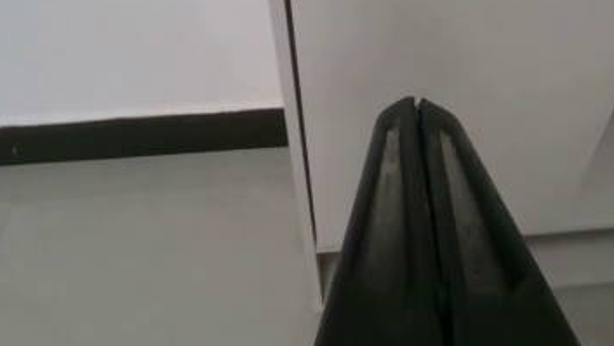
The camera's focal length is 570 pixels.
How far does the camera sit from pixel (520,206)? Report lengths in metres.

0.540 m

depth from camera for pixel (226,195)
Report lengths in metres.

0.809 m

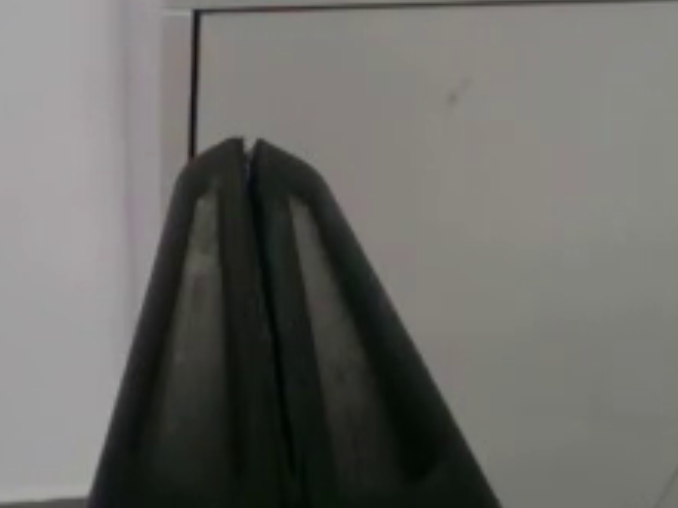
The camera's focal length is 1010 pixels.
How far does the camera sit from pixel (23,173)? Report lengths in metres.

0.709 m

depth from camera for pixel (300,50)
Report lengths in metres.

0.322 m

